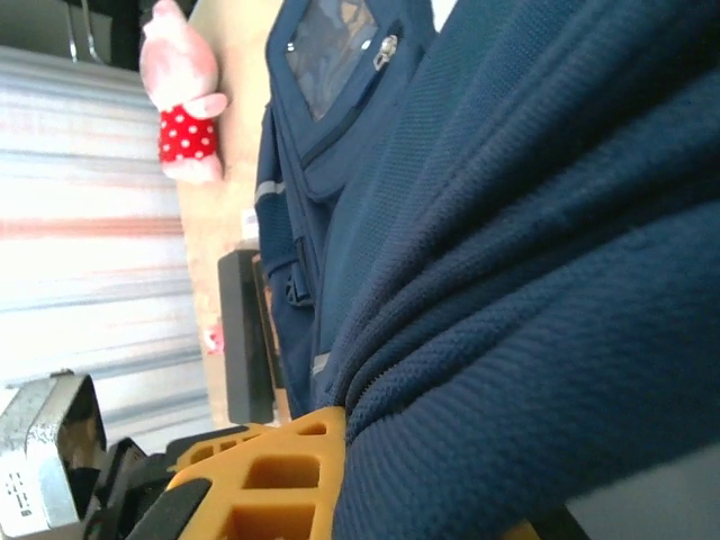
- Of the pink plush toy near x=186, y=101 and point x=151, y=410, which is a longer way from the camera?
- point x=151, y=410
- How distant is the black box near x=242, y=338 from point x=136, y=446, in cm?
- 27 centimetres
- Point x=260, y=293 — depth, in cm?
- 49 centimetres
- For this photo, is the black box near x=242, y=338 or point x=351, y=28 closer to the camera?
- point x=351, y=28
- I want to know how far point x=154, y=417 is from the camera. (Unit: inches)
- 27 inches
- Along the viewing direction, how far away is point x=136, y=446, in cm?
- 23 centimetres
